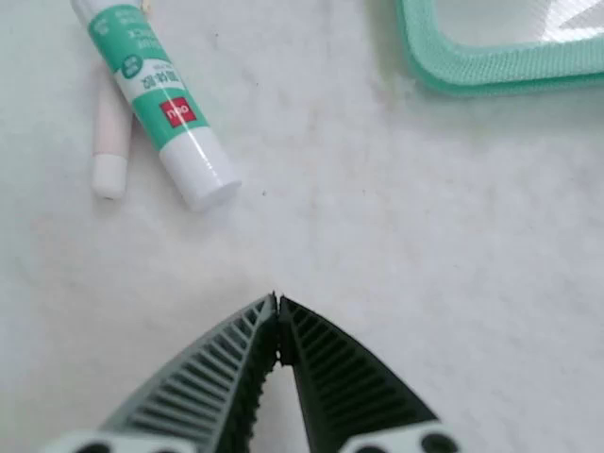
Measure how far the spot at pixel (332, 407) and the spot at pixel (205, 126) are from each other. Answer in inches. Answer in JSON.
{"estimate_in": 5}
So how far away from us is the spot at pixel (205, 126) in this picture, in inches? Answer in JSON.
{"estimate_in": 7}
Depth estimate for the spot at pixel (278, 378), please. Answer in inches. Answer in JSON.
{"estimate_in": 7}
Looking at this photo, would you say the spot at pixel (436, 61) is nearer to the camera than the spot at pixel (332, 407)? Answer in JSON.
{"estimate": false}
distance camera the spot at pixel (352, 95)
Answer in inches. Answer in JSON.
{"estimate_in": 7}
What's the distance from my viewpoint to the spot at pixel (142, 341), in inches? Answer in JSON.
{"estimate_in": 7}
